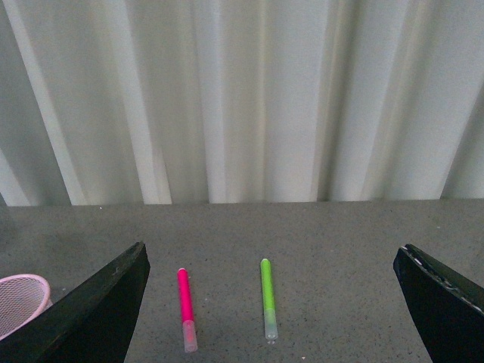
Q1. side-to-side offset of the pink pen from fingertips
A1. 9.3 centimetres to the left

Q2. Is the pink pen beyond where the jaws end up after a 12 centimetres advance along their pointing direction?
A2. yes

